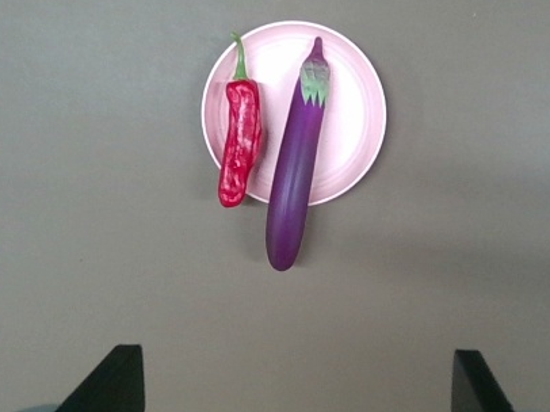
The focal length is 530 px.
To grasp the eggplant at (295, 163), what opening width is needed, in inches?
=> roughly 1.4 inches
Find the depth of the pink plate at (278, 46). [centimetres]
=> The pink plate at (278, 46) sits about 57.3 centimetres away.
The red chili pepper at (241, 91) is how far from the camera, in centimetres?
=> Around 54.4 centimetres.
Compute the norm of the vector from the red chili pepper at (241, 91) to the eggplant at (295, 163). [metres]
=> 0.093 metres or so.
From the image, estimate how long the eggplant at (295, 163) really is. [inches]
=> 9.8 inches.
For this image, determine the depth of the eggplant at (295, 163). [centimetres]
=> It's 54.1 centimetres away.
